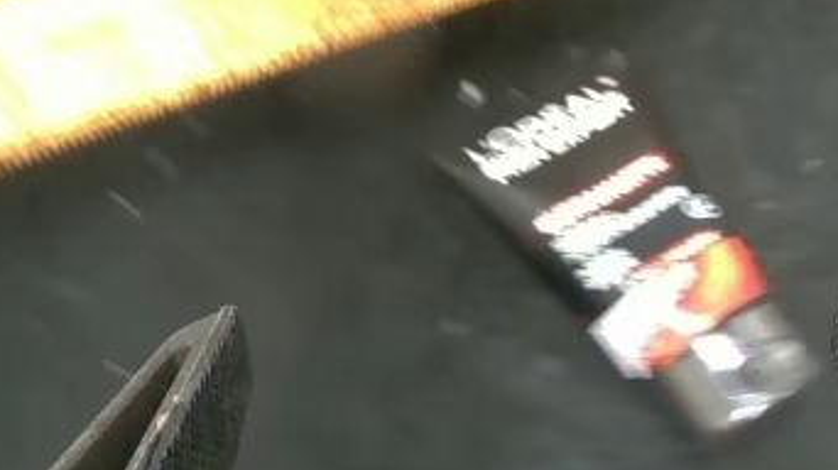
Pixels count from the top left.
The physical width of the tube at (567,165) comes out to 2 in.
